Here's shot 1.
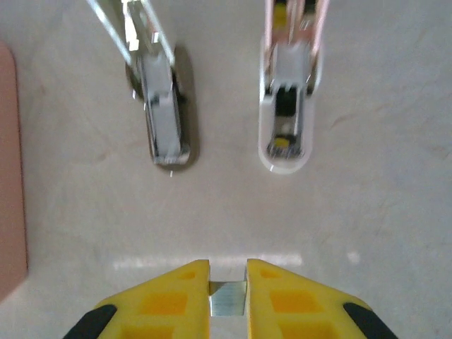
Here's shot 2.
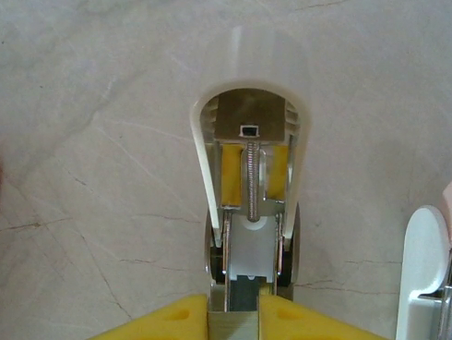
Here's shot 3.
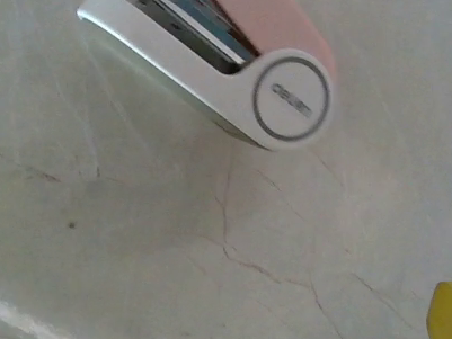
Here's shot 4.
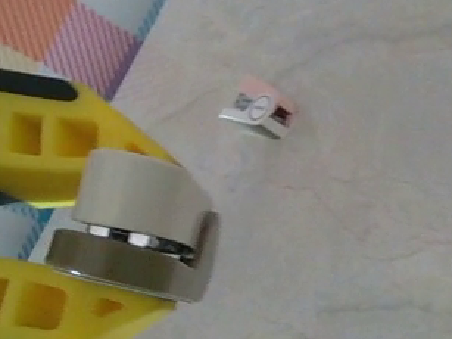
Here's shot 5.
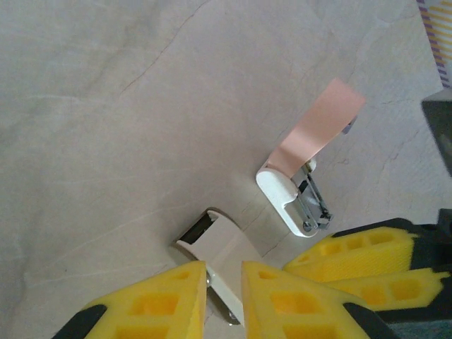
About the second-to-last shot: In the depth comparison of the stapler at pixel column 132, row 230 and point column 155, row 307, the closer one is the stapler at pixel column 132, row 230.
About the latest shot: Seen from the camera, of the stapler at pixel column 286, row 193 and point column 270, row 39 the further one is point column 270, row 39.
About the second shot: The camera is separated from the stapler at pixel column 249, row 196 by 9.6 cm.
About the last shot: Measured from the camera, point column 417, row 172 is 30.8 cm away.
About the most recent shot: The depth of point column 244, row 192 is 16.3 cm.
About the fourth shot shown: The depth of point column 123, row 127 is 15.4 cm.
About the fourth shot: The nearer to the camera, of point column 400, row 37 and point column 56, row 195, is point column 56, row 195.
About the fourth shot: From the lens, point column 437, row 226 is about 31.0 cm away.
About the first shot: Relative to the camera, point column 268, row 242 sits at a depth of 16.2 cm.
